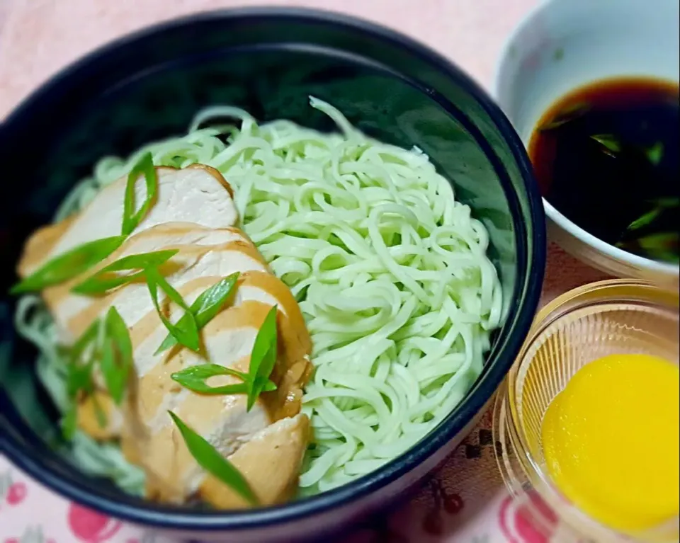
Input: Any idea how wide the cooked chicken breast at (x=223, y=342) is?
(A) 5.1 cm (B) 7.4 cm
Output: (B) 7.4 cm
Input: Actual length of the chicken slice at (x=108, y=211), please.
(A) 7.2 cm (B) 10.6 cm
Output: (A) 7.2 cm
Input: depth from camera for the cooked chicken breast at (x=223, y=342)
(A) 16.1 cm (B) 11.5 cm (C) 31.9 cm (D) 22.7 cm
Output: (C) 31.9 cm
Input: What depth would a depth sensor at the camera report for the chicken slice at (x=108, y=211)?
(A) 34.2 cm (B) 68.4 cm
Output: (A) 34.2 cm
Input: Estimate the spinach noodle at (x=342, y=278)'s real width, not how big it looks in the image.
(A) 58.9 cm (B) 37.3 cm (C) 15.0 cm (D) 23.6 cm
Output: (C) 15.0 cm
